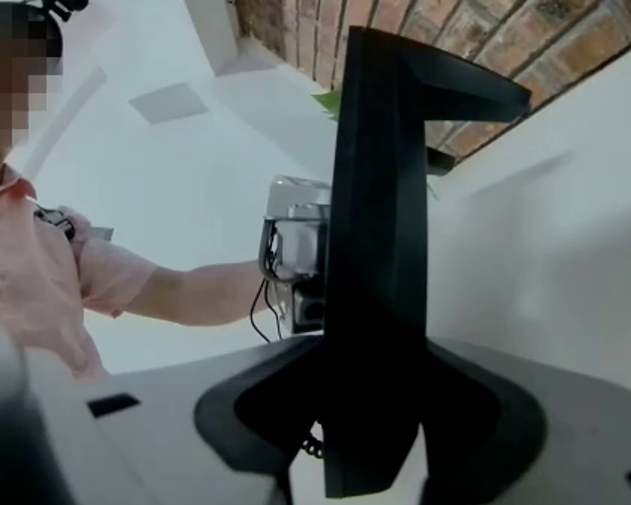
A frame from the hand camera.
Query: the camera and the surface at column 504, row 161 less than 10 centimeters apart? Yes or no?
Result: No.
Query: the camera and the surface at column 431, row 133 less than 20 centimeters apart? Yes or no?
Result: No.
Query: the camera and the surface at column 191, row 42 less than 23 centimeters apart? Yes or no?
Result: No.
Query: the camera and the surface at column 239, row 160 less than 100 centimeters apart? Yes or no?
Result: Yes.
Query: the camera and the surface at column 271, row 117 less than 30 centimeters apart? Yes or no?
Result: No.
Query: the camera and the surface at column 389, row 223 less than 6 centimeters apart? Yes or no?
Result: No.
